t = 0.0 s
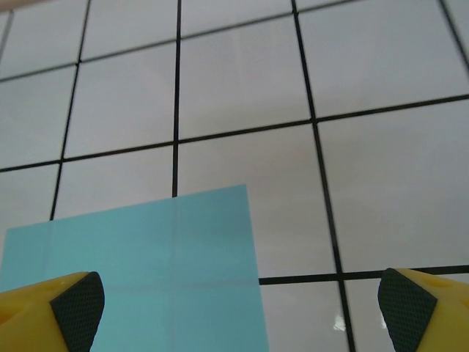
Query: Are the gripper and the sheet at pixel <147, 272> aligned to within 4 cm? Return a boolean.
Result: False
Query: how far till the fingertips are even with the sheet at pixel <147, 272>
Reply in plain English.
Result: Around 7.2 cm forward.
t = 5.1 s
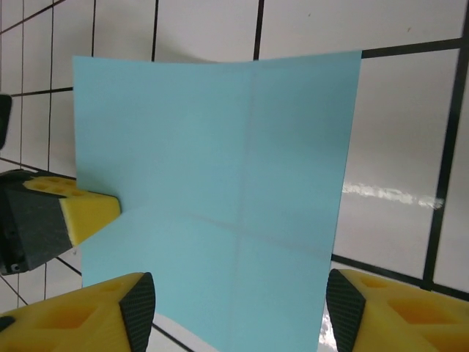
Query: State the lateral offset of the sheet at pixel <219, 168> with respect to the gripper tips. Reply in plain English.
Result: 1.2 cm left, roughly.
